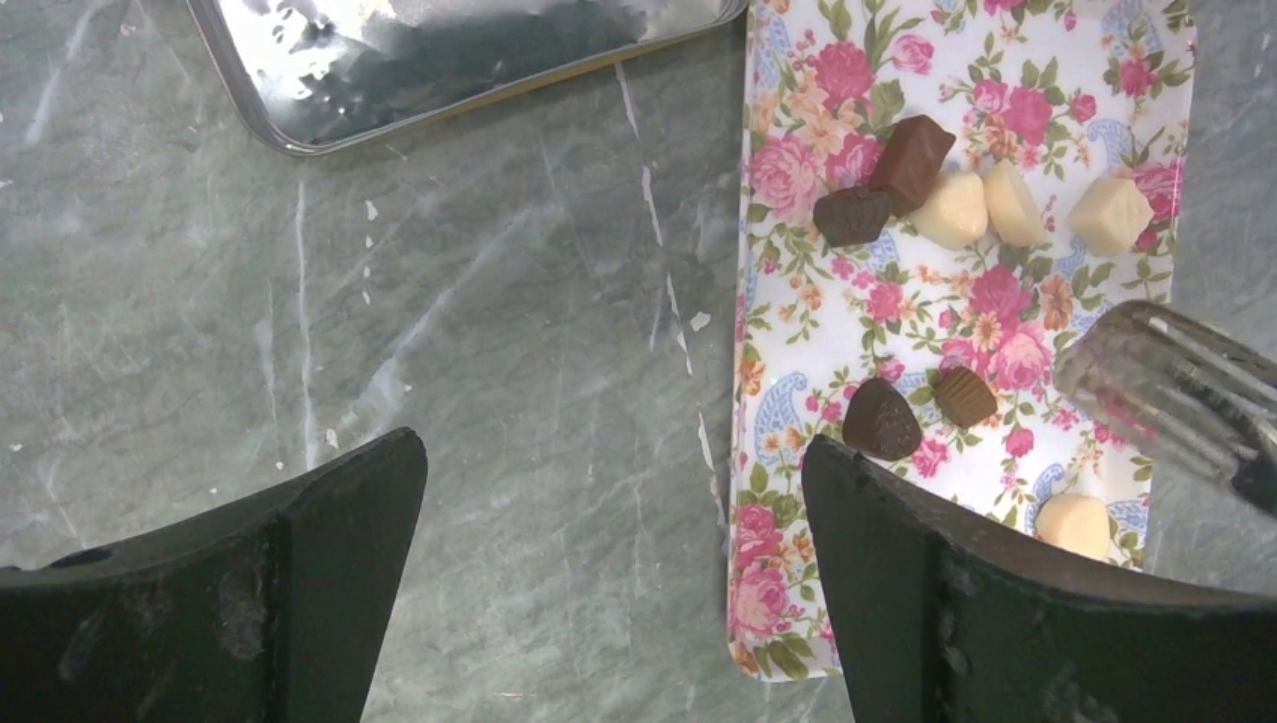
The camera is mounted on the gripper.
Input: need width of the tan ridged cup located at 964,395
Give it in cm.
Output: 2 centimetres
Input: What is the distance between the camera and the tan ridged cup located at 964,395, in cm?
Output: 28 centimetres
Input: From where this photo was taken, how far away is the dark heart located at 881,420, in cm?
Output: 27 centimetres
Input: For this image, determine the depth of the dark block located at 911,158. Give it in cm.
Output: 26 centimetres
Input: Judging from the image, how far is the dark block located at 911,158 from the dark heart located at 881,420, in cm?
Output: 11 centimetres
